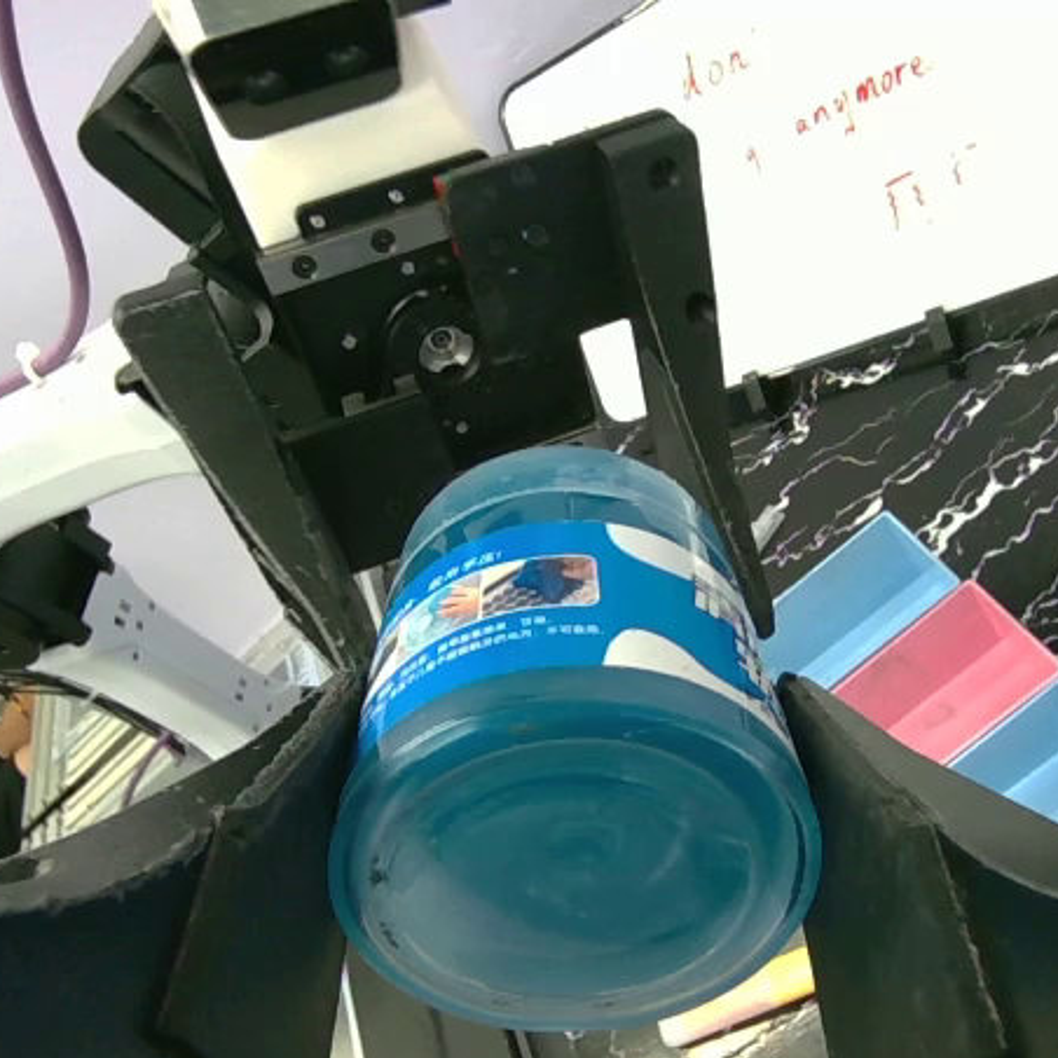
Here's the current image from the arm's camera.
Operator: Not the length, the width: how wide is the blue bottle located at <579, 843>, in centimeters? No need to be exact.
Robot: 6 cm
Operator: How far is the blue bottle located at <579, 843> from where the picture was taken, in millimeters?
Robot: 111 mm
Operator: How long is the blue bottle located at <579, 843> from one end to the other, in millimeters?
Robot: 89 mm
